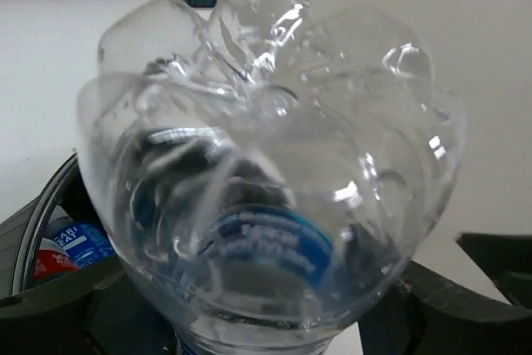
Along the gripper's pointing direction, how far is the fingertip plane from the blue label @ (82,241)? 12.6 cm
gripper to the blue label @ (82,241): go left or go right? Left
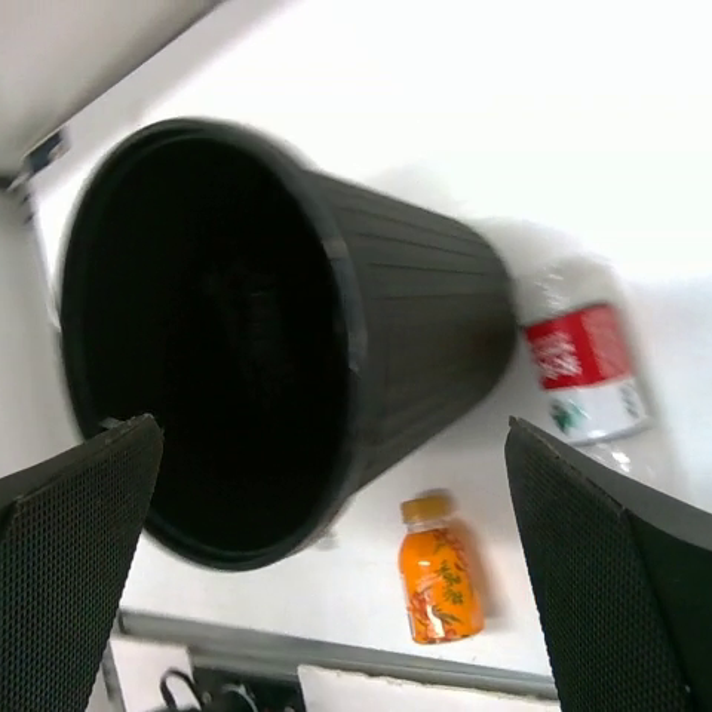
Along the gripper's pointing direction, how far is the fingertip plane from the red label? 17.5 cm
gripper to the red label: go left or go right? Right
